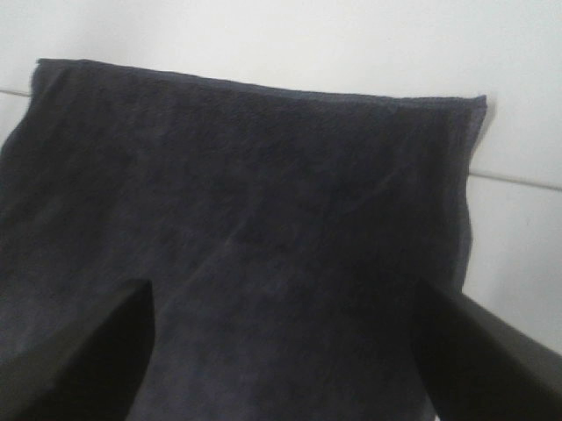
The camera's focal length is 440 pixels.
The side offset from the fingertips to the towel @ (246, 219) works out to 0.7 in to the left.
Looking down the gripper's axis, the fingertips are behind the towel @ (246, 219) by 4.8 in.
